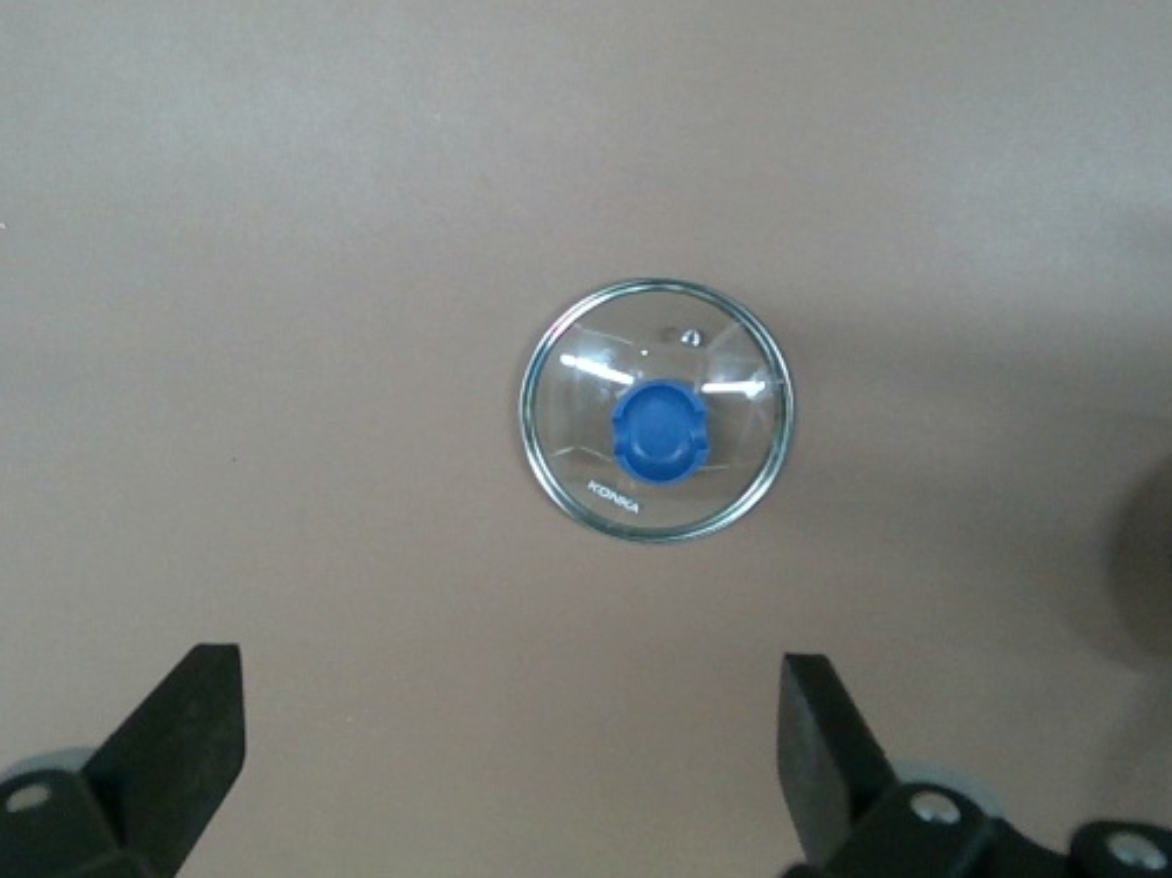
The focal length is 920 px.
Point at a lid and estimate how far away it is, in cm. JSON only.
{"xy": [655, 408], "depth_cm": 53.0}
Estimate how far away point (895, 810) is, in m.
0.11
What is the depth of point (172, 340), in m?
0.59
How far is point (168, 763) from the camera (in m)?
0.12
